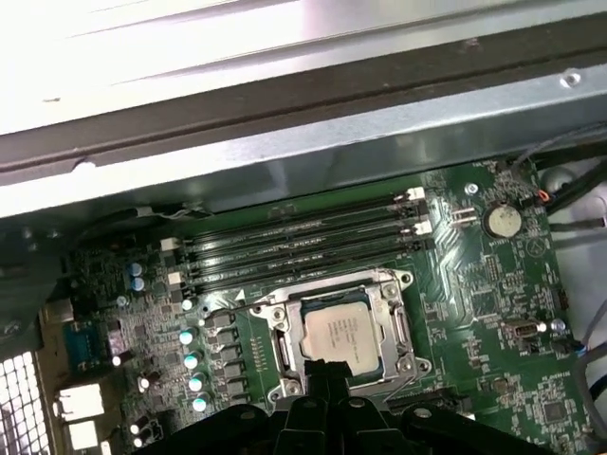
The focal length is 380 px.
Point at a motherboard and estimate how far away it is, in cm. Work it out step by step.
Location: (420, 280)
Edge pixels: (73, 305), (566, 307)
Size in the image = sqrt((566 - 73)**2 + (307 - 305)**2) = 493 px
Real size ~ 29.4 cm
Distance = focal length * real size / size in the image = 380 * 29.4 / 493 = 22.7 cm
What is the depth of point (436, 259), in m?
0.233
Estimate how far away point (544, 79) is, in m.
0.086
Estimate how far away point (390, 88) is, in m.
0.085
